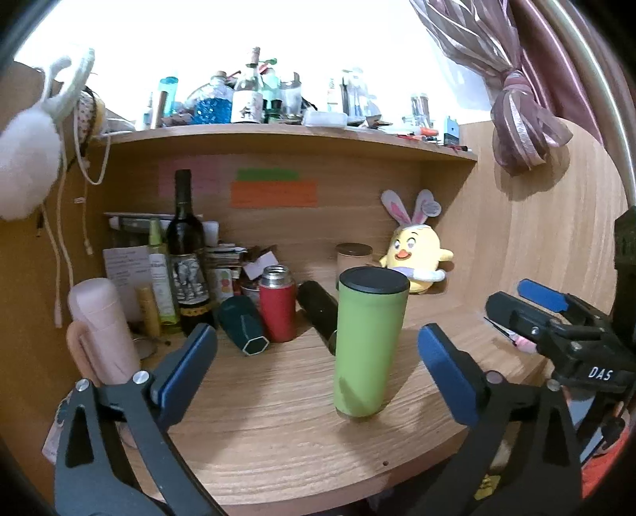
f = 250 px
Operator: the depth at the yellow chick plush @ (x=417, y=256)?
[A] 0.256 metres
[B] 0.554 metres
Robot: [B]
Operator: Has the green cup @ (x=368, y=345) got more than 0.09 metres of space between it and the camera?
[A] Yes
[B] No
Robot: [A]
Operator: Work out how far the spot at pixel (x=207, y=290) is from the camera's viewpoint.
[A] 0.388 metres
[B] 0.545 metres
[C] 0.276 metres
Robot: [A]
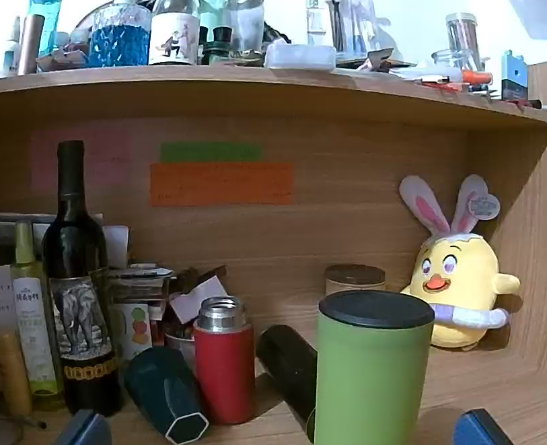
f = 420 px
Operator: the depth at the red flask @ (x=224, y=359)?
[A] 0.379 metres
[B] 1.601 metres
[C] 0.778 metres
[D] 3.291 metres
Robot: [A]
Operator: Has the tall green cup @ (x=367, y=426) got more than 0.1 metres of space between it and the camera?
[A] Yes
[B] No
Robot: [A]
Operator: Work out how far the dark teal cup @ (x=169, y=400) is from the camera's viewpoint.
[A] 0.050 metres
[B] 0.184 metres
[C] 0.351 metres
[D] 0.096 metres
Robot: [C]
